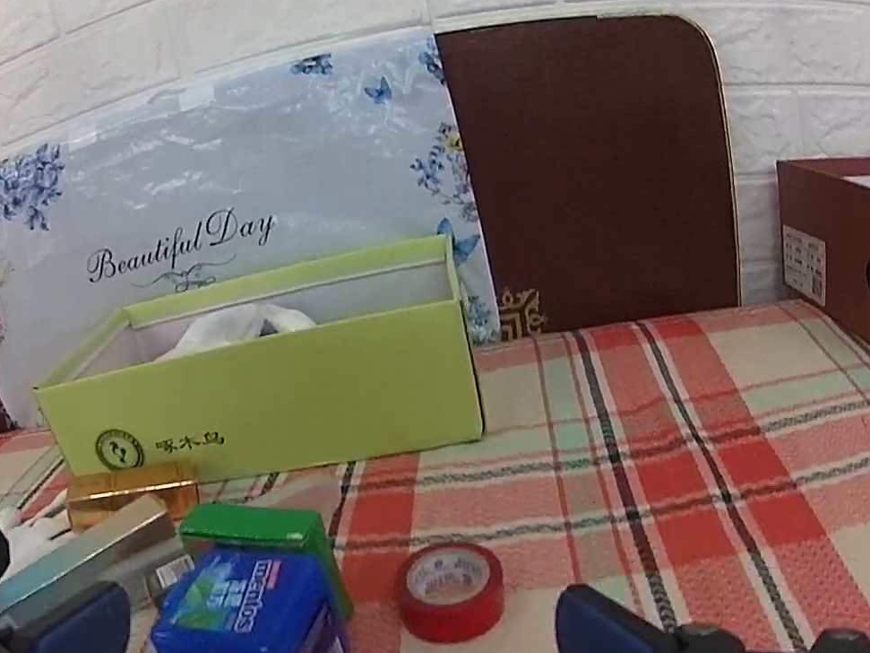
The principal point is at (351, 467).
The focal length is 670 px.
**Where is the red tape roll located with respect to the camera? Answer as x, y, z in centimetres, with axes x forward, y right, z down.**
27.2, 4.6, 6.7

